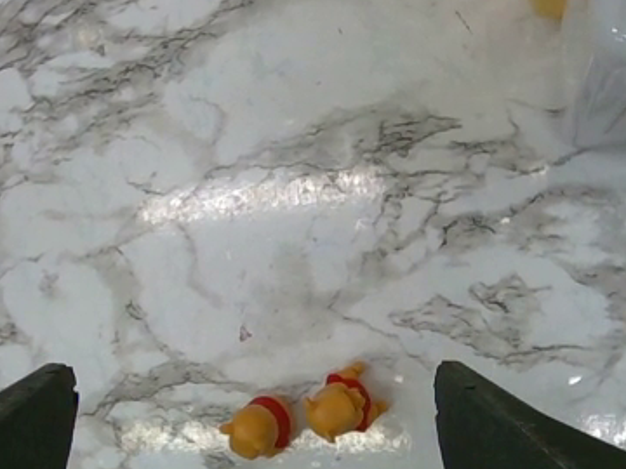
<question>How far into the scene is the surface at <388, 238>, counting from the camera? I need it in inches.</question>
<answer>13.6 in</answer>
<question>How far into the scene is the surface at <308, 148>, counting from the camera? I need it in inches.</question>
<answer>14.1 in</answer>
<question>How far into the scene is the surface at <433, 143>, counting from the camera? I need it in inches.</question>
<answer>13.4 in</answer>
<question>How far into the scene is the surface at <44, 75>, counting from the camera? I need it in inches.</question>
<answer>16.1 in</answer>
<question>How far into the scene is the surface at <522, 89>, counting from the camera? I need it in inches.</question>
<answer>13.0 in</answer>
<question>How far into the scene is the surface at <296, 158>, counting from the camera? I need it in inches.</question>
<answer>14.2 in</answer>
